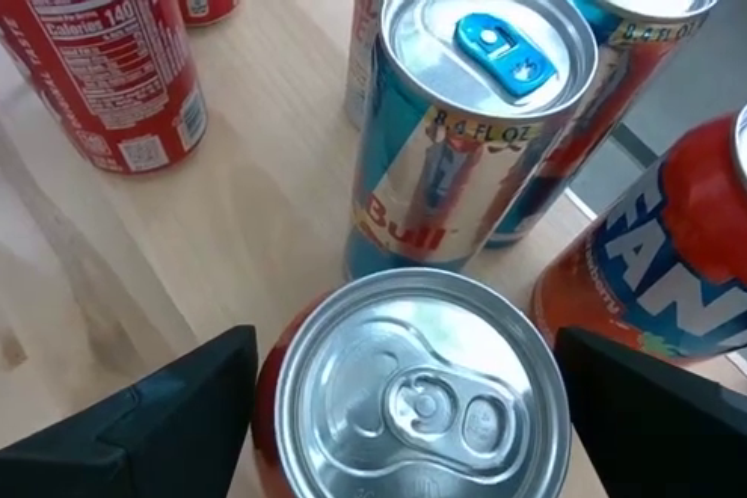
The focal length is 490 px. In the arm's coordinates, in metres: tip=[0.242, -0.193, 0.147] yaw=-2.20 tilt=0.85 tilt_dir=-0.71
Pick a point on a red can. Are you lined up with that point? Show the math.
Red can: at (713, 264)
Spot straight below the gripper: (420, 351)
Error right in the image ≈ 0.081 m
Error up in the image ≈ 0.027 m
Image right, in the arm's axes = (cos(yaw), sin(yaw)) = (cos(-2.20), sin(-2.20)) = (-0.589, -0.808)
Image up, in the arm's axes = (-sin(yaw), cos(yaw)) = (0.808, -0.589)
Move = error right × image right + error up × image up = 0.081 × (-0.589, -0.808) + 0.027 × (0.808, -0.589) = (-0.026, -0.081) m
New position = tip + move = (0.242, -0.193) + (-0.026, -0.081) = (0.216, -0.274) m
Distance to move = √((-0.026)² + (-0.081)²) = 0.085 m
Lined up (within 0.02 m)? 0.085 ≥ 0.02, so no
